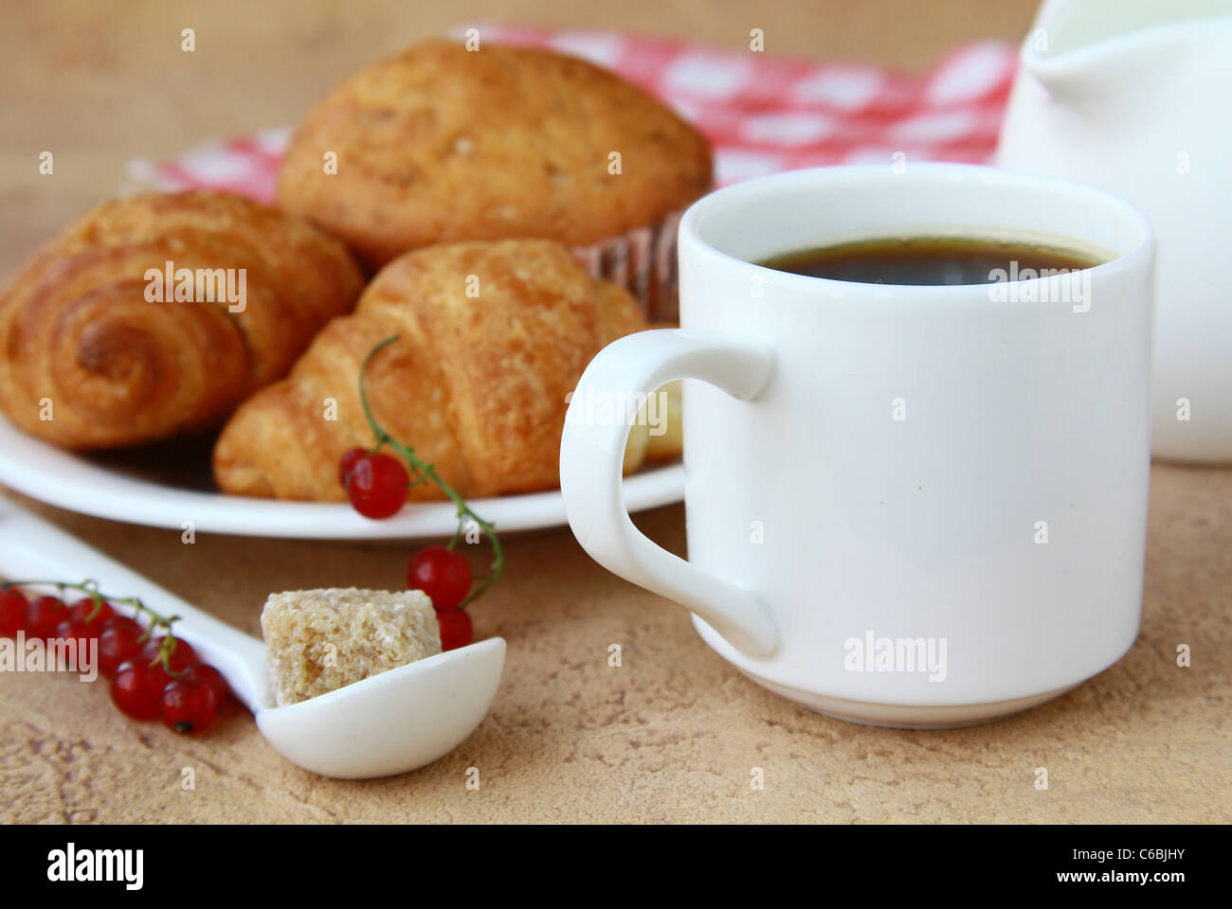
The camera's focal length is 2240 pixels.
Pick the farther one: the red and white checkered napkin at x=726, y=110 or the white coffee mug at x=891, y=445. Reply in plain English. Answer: Ranking the red and white checkered napkin at x=726, y=110 and the white coffee mug at x=891, y=445 by depth, the farther comes out as the red and white checkered napkin.
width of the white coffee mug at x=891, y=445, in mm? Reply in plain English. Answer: Width-wise, the white coffee mug at x=891, y=445 comes in at 85 mm.
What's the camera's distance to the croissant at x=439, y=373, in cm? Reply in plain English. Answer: The range from the camera to the croissant at x=439, y=373 is 40.0 cm.
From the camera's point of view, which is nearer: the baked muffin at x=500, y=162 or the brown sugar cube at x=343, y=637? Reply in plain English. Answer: Of the two, the baked muffin at x=500, y=162 and the brown sugar cube at x=343, y=637, the one nearest the camera is the brown sugar cube.
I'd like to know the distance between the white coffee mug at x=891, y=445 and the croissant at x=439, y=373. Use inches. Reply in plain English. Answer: From the white coffee mug at x=891, y=445 to the croissant at x=439, y=373 it is 4.2 in.
